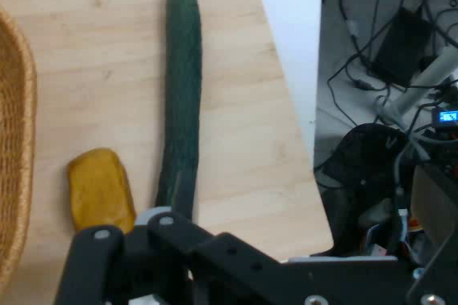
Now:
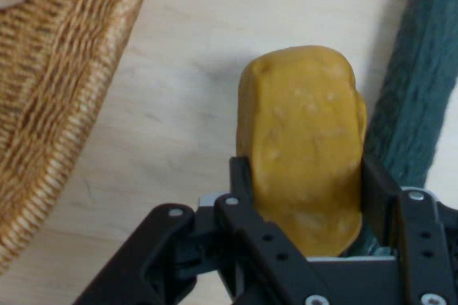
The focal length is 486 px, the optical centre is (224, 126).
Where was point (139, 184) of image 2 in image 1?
[68, 225]
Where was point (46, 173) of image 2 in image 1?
[17, 225]
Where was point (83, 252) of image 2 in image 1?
[51, 271]
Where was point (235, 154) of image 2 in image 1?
hidden
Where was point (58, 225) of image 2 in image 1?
[32, 263]
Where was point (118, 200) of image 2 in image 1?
[60, 238]
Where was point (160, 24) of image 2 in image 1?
[51, 139]
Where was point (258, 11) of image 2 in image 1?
[102, 113]
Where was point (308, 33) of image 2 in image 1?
[133, 114]
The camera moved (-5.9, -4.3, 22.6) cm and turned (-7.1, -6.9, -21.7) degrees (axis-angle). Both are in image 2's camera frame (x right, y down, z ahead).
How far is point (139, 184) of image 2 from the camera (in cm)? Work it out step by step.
Same point in image 1: (68, 225)
Lens distortion: small
Corrected for the turn = (68, 225) rotated by (7.1, 6.9, 21.7) degrees = (117, 112)
Parallax in y = 112 − 184 = -72 px
Pixels from centre = 112 − 126 = -14 px
Depth = (focal length × move down − pixels from centre × move ahead) / parallax = (486 × (-4.3) − (-14) × 22.6) / (-72) = (-2089.8 − (-316.4)) / (-72) = -1773.4 / (-72) = 24.6 cm
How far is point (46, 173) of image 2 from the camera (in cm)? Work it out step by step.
Same point in image 1: (17, 225)
Lens distortion: small
Corrected for the turn = (17, 225) rotated by (7.1, 6.9, 21.7) degrees = (74, 94)
Parallax in y = 94 − 173 = -79 px
Pixels from centre = 94 − 126 = -32 px
Depth = (focal length × move down − pixels from centre × move ahead) / parallax = (486 × (-4.3) − (-32) × 22.6) / (-79) = (-2089.8 − (-723.2)) / (-79) = -1366.6 / (-79) = 17.3 cm
